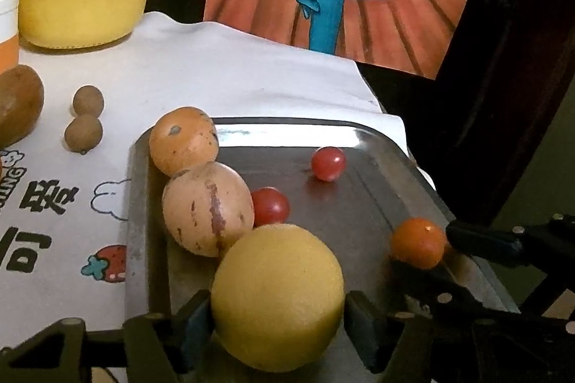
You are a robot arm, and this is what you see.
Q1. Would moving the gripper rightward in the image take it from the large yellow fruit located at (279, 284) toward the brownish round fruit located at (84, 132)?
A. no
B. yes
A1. A

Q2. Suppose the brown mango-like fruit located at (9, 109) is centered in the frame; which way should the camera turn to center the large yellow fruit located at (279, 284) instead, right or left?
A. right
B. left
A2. A

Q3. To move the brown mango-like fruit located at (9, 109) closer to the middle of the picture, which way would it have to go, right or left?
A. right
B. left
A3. A

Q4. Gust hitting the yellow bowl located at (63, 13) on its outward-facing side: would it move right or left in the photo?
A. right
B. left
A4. A

